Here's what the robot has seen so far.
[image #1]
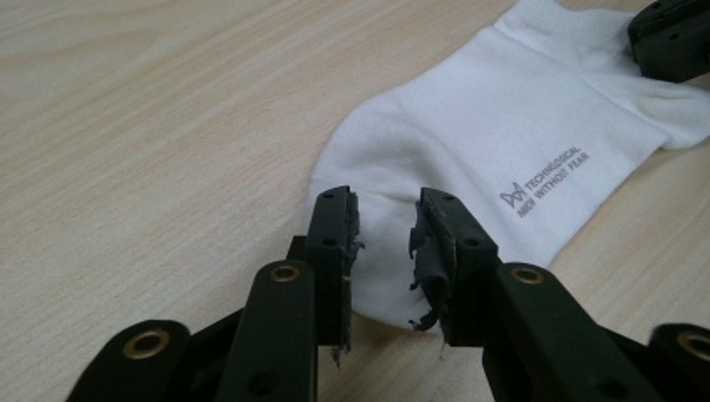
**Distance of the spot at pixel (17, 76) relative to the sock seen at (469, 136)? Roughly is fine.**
Straight line: 17 cm.

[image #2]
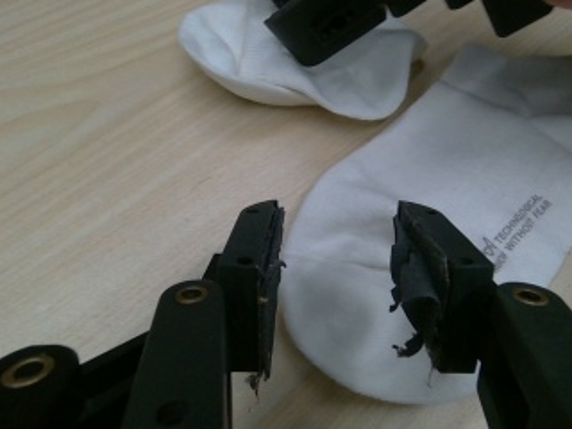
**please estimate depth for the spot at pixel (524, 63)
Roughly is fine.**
About 18 cm.

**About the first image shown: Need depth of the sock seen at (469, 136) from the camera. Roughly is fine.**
Close to 14 cm.

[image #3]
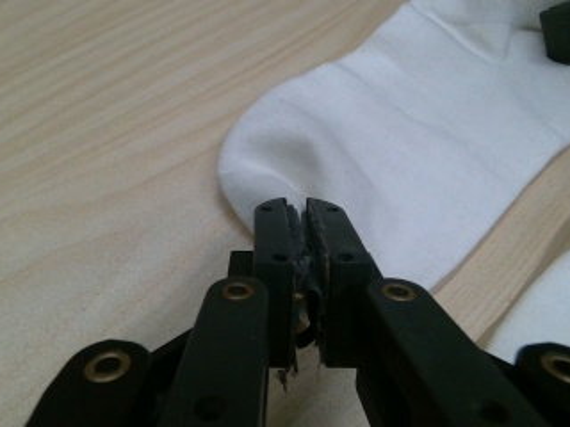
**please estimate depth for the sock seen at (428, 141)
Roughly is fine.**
14 cm from the camera.

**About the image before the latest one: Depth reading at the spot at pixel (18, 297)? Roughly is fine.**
About 12 cm.

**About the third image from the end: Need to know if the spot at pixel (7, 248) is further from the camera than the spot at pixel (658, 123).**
no

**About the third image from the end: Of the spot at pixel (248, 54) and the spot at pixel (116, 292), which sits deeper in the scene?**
The farther one is the spot at pixel (248, 54).

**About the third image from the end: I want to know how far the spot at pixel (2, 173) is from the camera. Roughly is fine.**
The depth is 12 cm.

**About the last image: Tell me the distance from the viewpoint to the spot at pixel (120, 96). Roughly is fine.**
Looks like 14 cm.

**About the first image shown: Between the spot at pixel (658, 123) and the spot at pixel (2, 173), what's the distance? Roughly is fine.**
My estimate is 24 cm.

